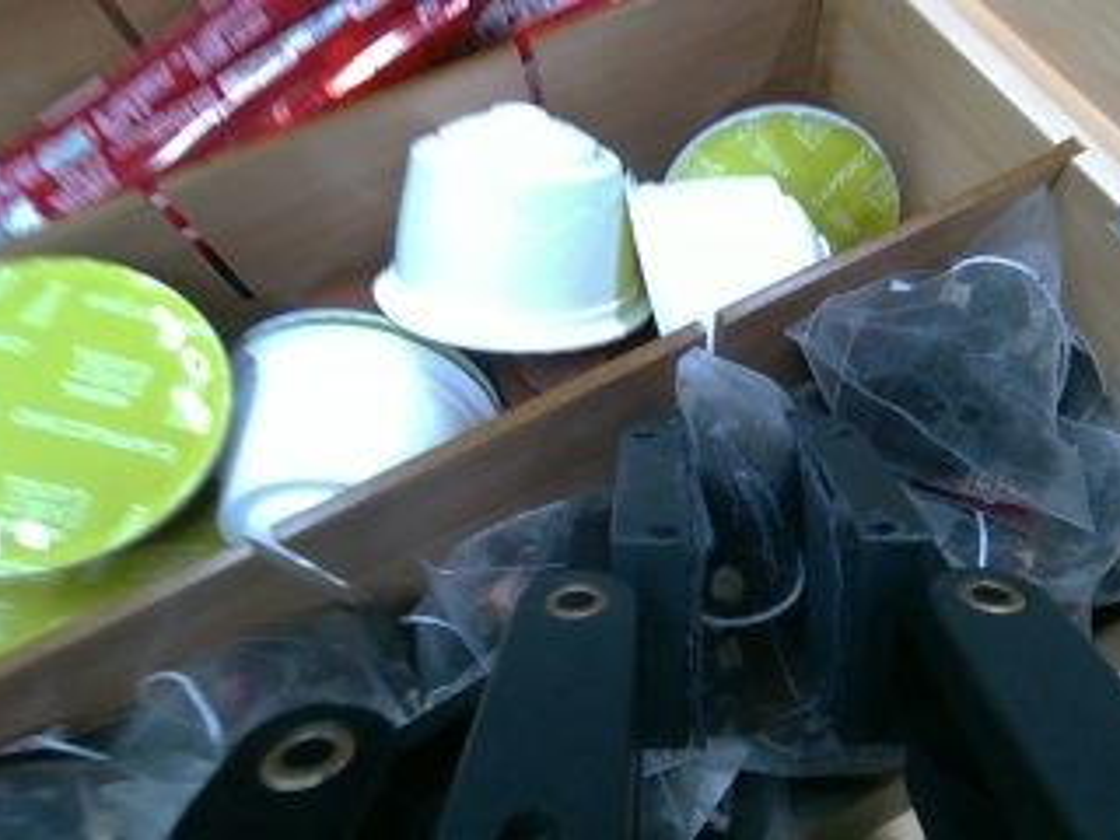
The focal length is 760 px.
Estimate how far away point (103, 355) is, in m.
0.12
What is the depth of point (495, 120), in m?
0.13
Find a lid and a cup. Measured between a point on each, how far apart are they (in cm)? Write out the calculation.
Lid: at (75, 355), depth ~ 11.9 cm
Cup: at (509, 278), depth ~ 12.8 cm
Difference across the image ~ 6.8 cm
Depth difference = 12.8 - 11.9 = 0.9 cm
Distance = sqrt(difference across the image**2 + depth difference**2) = sqrt(6.8**2 + 0.9**2) = 6.9 cm
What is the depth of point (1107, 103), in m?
0.13
